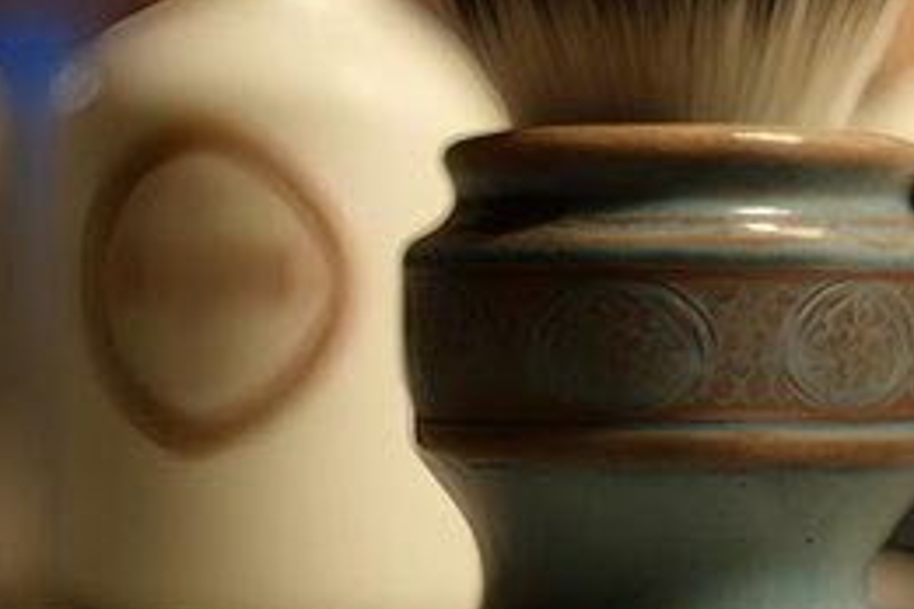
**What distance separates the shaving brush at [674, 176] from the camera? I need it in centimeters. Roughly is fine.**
~53 centimeters

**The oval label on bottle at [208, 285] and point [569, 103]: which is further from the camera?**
The oval label on bottle at [208, 285]

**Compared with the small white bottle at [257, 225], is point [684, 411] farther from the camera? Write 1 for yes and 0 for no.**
0

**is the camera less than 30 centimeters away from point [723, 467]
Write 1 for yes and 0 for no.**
0

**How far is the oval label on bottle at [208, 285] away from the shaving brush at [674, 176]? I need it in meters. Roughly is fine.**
~0.12 meters

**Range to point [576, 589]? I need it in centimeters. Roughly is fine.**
~53 centimeters

